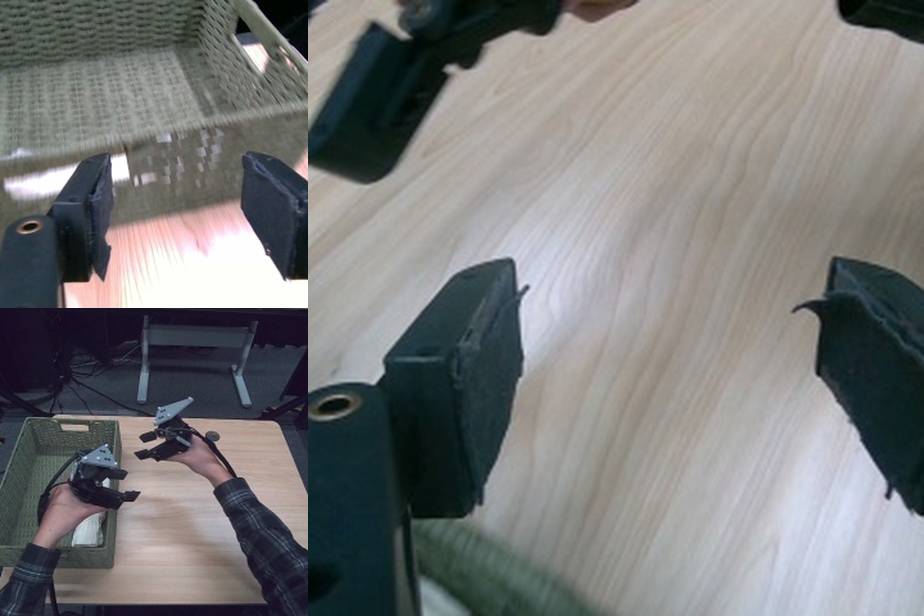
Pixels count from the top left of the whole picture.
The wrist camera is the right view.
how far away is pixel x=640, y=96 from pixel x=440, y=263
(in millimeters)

197 mm

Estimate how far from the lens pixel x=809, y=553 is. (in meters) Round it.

0.25 m

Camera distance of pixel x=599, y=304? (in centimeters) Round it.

32 cm

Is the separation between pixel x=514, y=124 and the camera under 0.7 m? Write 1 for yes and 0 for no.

1

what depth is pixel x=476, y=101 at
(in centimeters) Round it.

40 cm

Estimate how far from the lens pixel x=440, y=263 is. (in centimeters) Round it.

33 cm

